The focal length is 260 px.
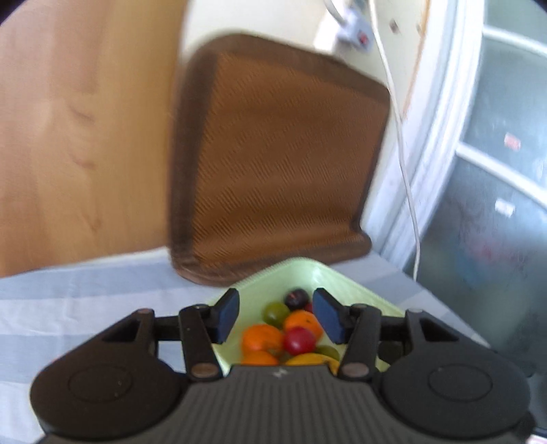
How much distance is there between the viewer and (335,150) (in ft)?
1.273

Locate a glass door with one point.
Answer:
(495, 204)

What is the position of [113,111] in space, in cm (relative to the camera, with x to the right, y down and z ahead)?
(-18.2, -13.5, 21.0)

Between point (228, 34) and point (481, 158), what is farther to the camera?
point (481, 158)

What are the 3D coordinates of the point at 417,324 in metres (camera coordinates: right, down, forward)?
(0.051, 0.033, 0.080)

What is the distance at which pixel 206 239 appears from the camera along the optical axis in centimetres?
35.6

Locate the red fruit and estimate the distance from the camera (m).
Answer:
(298, 339), 0.200 m

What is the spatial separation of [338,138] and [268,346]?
1.053 ft

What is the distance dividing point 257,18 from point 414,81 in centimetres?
36.6

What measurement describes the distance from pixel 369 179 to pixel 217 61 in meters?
0.367

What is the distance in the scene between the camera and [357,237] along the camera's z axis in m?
0.502

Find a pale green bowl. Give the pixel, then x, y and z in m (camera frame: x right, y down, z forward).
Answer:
(307,270), at (0.032, 0.041, 0.292)

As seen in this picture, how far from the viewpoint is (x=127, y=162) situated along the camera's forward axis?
251 mm

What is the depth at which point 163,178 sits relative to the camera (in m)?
0.287

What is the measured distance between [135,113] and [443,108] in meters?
0.539

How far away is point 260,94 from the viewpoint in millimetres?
269

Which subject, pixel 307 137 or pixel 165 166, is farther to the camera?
pixel 307 137

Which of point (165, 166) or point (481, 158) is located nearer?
point (165, 166)

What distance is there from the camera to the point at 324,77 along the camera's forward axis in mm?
293

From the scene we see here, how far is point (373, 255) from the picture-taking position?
47.0cm
